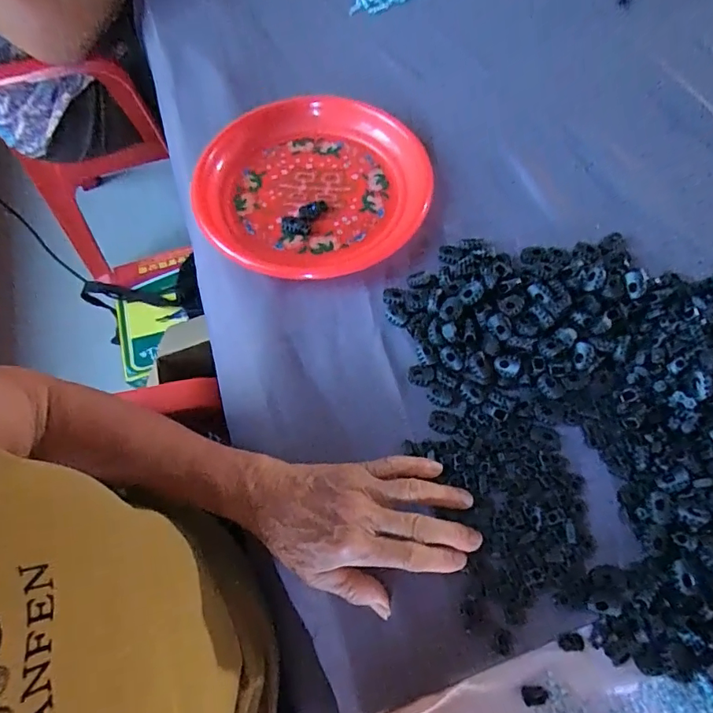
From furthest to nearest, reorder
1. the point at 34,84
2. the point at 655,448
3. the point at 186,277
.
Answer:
the point at 186,277, the point at 34,84, the point at 655,448

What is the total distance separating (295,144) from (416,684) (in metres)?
0.504

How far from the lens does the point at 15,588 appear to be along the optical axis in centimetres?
18.8

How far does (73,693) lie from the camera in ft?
0.650

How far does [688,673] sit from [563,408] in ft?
0.591

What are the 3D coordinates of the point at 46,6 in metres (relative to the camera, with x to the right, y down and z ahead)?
(-0.444, -0.501, 0.689)

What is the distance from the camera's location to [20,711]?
6.91 inches

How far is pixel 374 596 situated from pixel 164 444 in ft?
0.611

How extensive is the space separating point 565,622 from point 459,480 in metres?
0.112

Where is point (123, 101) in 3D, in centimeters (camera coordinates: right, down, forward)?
(-40.1, -43.7, 82.7)

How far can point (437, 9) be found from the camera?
63.2 cm

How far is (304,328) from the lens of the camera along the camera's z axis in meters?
0.436

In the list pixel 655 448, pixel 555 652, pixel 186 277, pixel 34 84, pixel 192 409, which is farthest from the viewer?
pixel 186 277

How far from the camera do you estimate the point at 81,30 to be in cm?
71.9

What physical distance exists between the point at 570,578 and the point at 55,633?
0.301 meters

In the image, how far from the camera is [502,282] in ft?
1.329

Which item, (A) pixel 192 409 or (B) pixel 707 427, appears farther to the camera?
(A) pixel 192 409

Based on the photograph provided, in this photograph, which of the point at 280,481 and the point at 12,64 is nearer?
the point at 280,481

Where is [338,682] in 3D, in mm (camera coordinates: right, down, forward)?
(-12, 220, 325)

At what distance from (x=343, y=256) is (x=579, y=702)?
380 millimetres

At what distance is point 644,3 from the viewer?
2.140ft

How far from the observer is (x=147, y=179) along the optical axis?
1.375 m

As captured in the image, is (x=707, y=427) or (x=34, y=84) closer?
(x=707, y=427)
